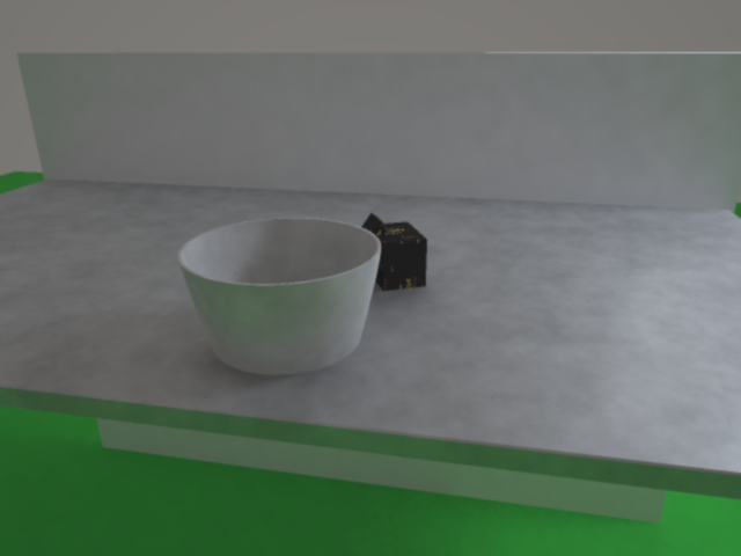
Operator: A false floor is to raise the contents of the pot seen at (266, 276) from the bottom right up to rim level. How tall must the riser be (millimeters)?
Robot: 121
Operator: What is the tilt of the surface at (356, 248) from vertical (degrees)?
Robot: 11
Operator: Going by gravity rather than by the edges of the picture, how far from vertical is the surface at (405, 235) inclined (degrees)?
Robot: 89
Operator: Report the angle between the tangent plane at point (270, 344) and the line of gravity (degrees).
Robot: 13
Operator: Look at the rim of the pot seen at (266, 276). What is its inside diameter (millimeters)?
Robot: 236
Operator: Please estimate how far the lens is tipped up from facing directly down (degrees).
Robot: 68
